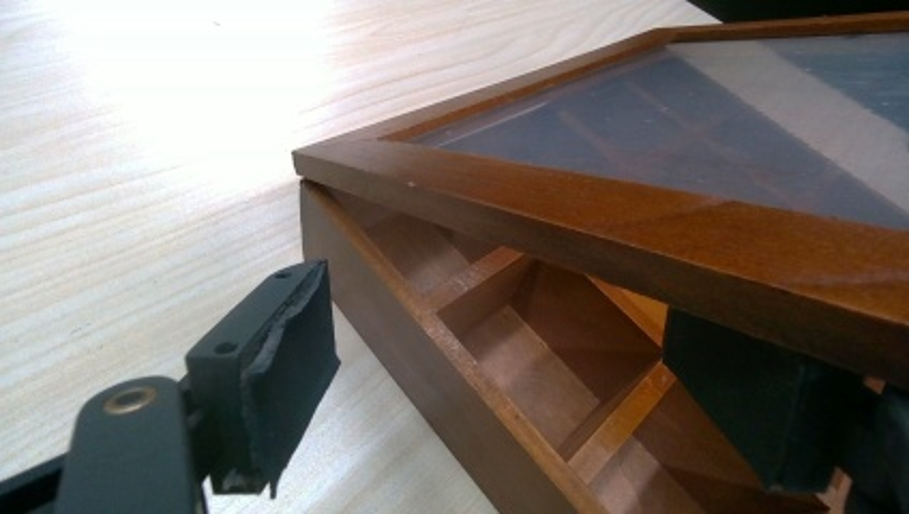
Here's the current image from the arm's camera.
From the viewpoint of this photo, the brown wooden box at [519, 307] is 20.5 centimetres away.
